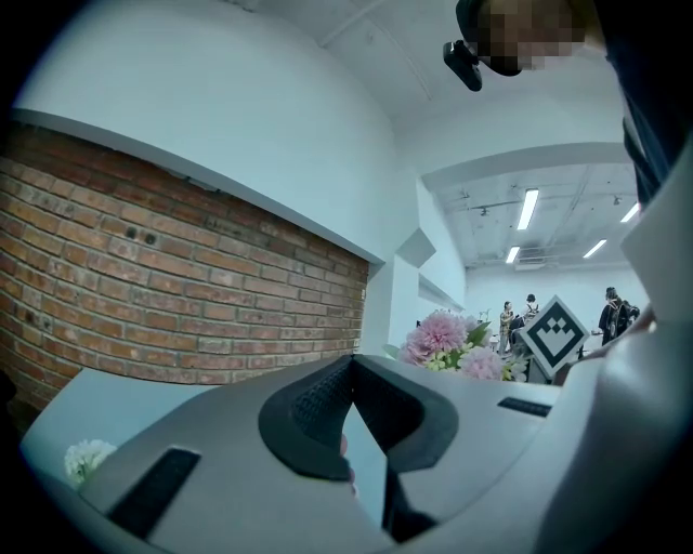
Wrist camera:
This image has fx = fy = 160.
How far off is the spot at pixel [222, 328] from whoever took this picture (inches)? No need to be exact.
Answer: 18 in
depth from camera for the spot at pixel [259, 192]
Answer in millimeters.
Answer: 458 mm
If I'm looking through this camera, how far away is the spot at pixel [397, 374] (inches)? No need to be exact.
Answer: 3 in
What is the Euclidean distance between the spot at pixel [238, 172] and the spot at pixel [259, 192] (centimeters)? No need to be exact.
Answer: 9 cm
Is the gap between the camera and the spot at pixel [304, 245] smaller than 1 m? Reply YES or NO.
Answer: YES
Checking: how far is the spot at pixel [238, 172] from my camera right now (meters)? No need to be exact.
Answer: 0.40 m
